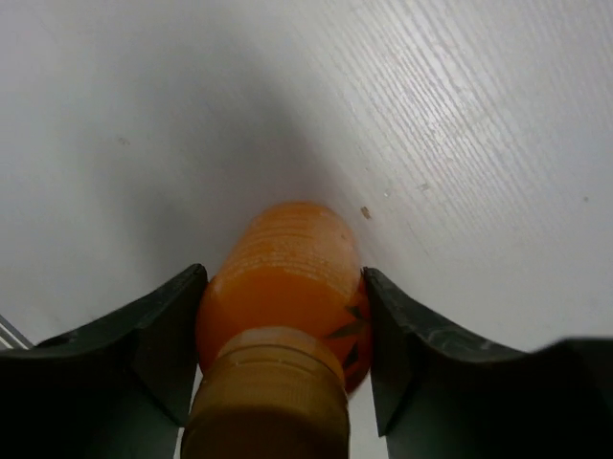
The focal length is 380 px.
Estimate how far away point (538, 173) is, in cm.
17.0
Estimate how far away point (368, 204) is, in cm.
18.0
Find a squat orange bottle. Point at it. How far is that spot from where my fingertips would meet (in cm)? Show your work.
Where the fingertips would meet: at (285, 275), depth ≈ 14.9 cm
Squat orange bottle: at (290, 274), depth ≈ 11.5 cm
Ahead = object depth − fingertip depth = 11.5 − 14.9 = -3.4 cm
Right of the fingertips ≈ 0.3 cm
Down from the fingertips ≈ -0.4 cm
Straight-line distance = √(ahead² + right² + down²) = √((-3.4)² + 0.3² + (-0.4)²) = 3.4 cm
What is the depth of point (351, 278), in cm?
12.9
